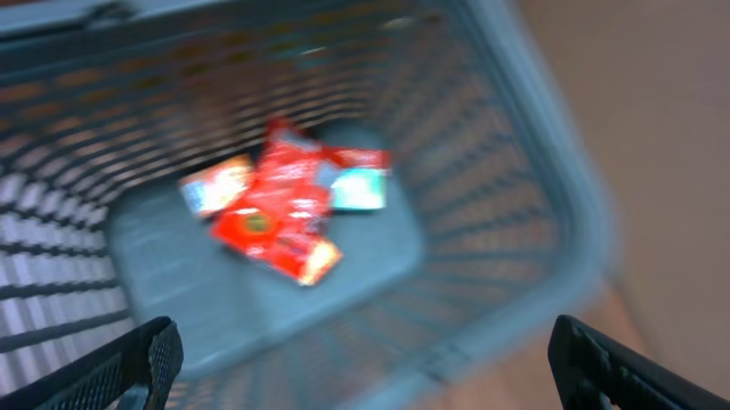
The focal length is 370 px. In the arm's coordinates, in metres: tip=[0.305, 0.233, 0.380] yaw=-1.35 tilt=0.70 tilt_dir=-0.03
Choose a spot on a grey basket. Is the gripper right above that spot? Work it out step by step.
Grey basket: at (140, 96)
Going straight down, the gripper lands at: (300, 298)
Gap right in the image ≈ -0.140 m
Gap up in the image ≈ 0.156 m
Image right, in the arm's axes = (cos(yaw), sin(yaw)) = (cos(-1.35), sin(-1.35)) = (0.219, -0.976)
Image up, in the arm's axes = (-sin(yaw), cos(yaw)) = (0.976, 0.219)
Move = gap right × image right + gap up × image up = -0.140 × (0.219, -0.976) + 0.156 × (0.976, 0.219) = (0.122, 0.171) m
New position = tip + move = (0.305, 0.233) + (0.122, 0.171) = (0.427, 0.404) m
Length of the move = √(0.122² + 0.171²) = 0.210 m
Lined up (within 0.02 m)? 0.210 ≥ 0.02, so no
